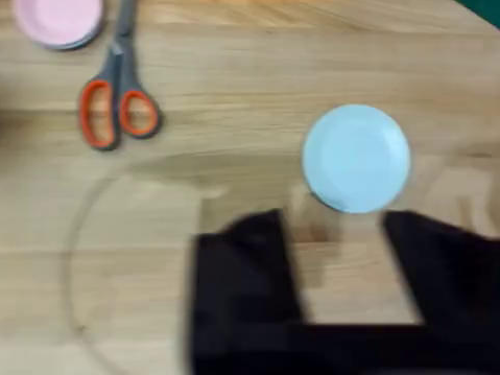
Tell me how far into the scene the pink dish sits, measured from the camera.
Somewhere near 14.6in.
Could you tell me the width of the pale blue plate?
About 4.6in across.
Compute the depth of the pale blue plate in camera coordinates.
Depth: 15.9in.
